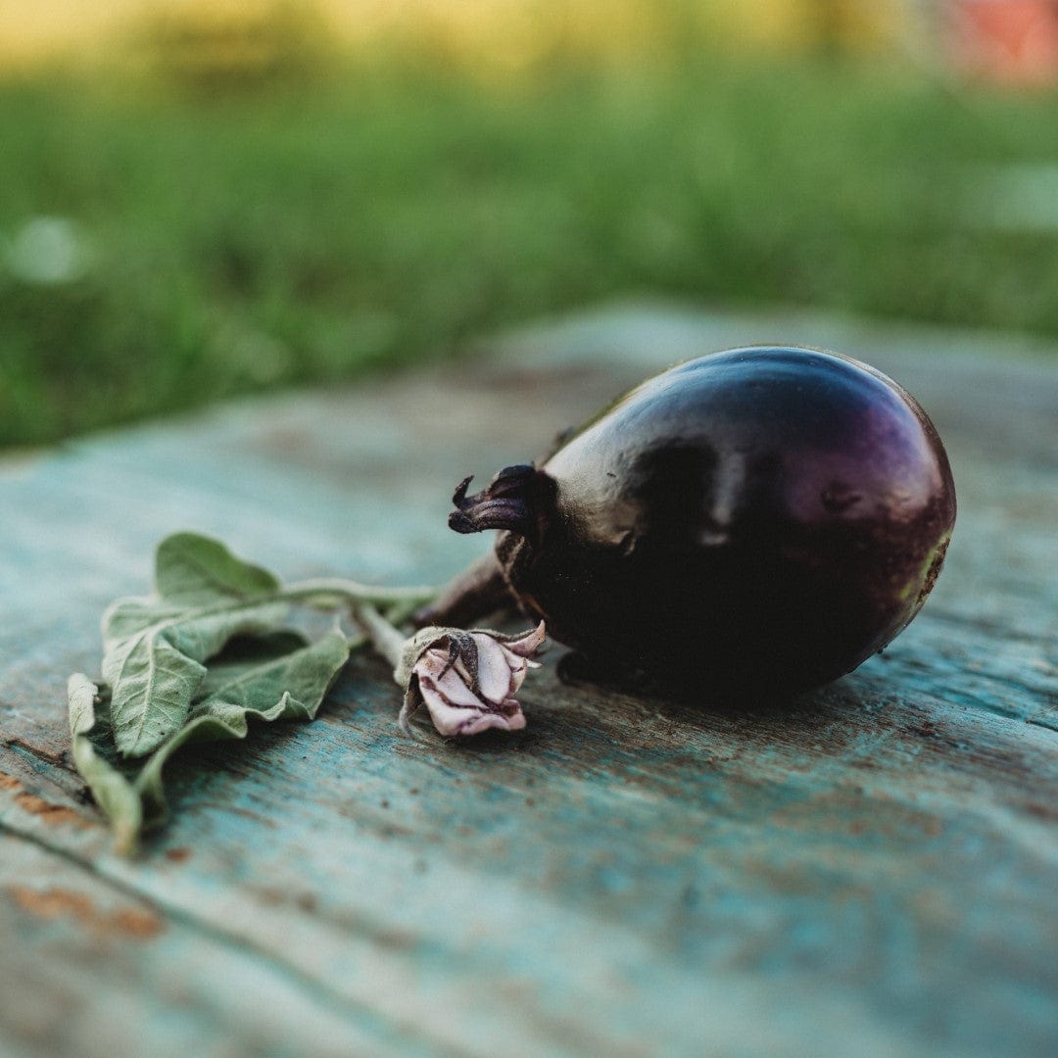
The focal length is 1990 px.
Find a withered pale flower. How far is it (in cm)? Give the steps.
Pixel: (466, 677)
Endpoints: (399, 683), (538, 666)
Size in pixels = √((538 - 399)² + (683 - 666)²) = 140 px
Physical size ≈ 3.2 cm
Depth = focal length × physical size / size in pixels = 1990 × 3.2 / 140 = 45.5 cm
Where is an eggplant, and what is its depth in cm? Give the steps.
Pixel: (723, 528)
Endpoints: (422, 617), (951, 481)
Size in pixels = √((951 - 422)² + (617 - 481)²) = 546 px
Physical size ≈ 12.1 cm
Depth = focal length × physical size / size in pixels = 1990 × 12.1 / 546 = 44.1 cm
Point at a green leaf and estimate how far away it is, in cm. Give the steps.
Pixel: (179, 636)
Endpoints: (114, 733), (232, 555)
Size in pixels = √((232 - 114)² + (733 - 555)²) = 214 px
Physical size ≈ 5.2 cm
Depth = focal length × physical size / size in pixels = 1990 × 5.2 / 214 = 48.4 cm
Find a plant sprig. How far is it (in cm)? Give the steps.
Pixel: (202, 669)
Endpoints: (75, 764), (434, 590)
Size in pixels = √((434 - 75)² + (764 - 590)²) = 399 px
Physical size ≈ 9.6 cm
Depth = focal length × physical size / size in pixels = 1990 × 9.6 / 399 = 47.9 cm
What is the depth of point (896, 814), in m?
0.425
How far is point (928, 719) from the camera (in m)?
0.470
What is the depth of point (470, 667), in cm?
45.3
